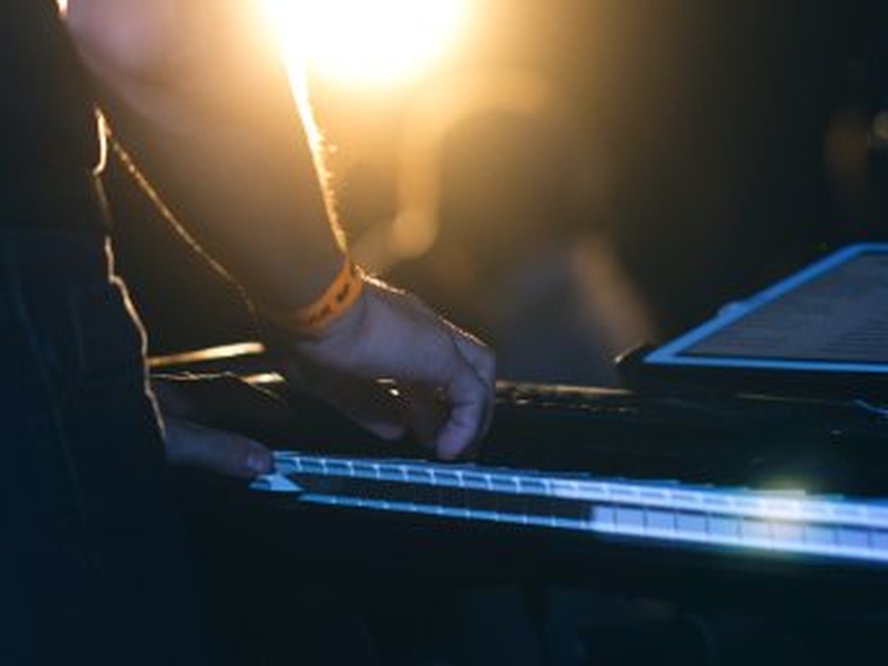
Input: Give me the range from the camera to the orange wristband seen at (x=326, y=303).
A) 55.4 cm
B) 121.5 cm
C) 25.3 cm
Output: B
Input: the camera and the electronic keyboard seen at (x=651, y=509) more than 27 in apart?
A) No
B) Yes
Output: B
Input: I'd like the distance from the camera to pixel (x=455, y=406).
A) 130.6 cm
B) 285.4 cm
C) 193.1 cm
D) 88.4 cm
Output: A
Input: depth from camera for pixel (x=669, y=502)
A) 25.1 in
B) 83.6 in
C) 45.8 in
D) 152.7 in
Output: C
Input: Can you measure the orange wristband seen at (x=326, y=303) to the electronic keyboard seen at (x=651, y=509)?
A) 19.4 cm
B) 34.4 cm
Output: A
